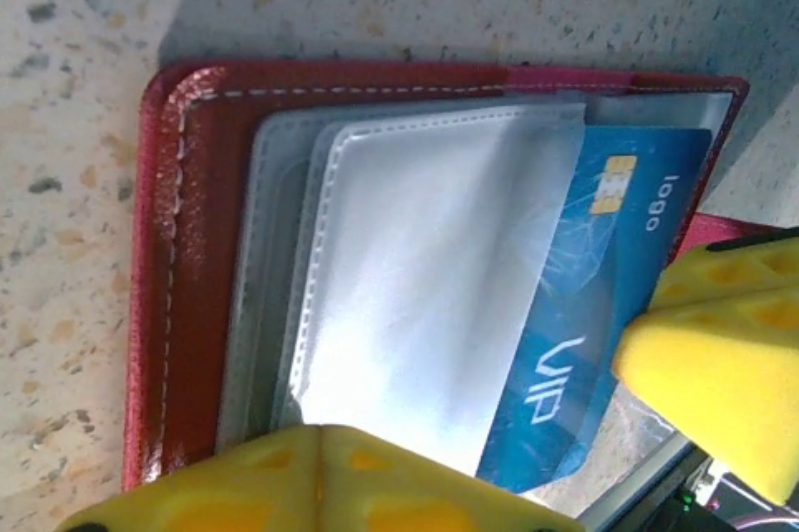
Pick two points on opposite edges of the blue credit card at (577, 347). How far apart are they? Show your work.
Actual size ≈ 8.4 cm
Edge pixels: (531, 488), (651, 128)
Size in pixels = √((651 - 531)² + (488 - 128)²) = 379 px
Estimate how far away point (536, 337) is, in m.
0.122
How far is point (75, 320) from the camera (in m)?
0.069
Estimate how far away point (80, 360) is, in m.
0.072
